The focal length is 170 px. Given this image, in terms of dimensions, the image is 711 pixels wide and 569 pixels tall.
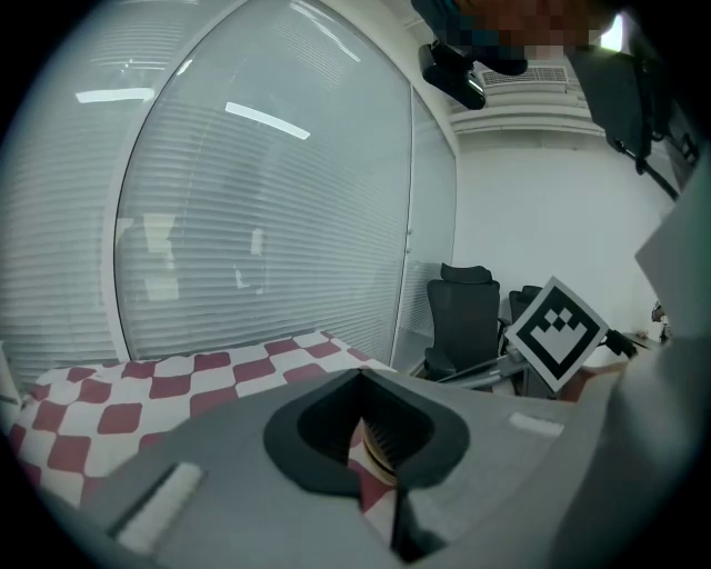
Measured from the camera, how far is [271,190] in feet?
1.235

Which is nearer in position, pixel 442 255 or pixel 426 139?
pixel 426 139

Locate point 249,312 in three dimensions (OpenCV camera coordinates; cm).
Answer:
(-28.3, 7.2, 39.1)

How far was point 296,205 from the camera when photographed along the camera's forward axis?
0.433 metres

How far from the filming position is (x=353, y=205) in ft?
1.905

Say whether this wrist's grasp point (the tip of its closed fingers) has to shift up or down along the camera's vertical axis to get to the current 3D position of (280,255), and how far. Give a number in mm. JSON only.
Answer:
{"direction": "up", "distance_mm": 136}

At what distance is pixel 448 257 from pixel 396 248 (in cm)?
100.2

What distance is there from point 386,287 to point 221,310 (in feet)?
2.188

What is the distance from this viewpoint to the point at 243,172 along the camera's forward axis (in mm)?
317

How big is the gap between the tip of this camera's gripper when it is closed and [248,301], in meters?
0.399

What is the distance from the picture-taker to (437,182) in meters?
1.116

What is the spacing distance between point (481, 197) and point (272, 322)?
87.01 inches

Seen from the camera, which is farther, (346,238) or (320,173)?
(346,238)

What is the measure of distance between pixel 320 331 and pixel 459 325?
0.847 m

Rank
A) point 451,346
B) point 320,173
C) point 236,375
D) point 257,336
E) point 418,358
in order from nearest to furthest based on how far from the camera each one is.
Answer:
point 236,375 → point 257,336 → point 320,173 → point 451,346 → point 418,358

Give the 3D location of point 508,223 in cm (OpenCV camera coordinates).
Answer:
(159.6, -65.4, 136.3)

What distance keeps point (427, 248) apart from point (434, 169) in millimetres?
640

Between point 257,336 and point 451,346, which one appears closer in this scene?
point 257,336

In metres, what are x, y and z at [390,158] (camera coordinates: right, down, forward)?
(0.157, -0.609, 0.681)

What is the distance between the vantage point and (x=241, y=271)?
364mm

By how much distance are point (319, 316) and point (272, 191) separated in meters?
0.403

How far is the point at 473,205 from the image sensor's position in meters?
1.534

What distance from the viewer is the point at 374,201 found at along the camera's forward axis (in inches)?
25.76

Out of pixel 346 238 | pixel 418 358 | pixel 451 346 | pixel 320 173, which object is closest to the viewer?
pixel 320 173

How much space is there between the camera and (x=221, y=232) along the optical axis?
31.6 cm

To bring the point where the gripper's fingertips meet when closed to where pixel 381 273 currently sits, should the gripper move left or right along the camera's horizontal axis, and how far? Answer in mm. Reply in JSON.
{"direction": "right", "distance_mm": 102}

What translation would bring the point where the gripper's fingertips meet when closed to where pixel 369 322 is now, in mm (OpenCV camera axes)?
(46, 119, 648)
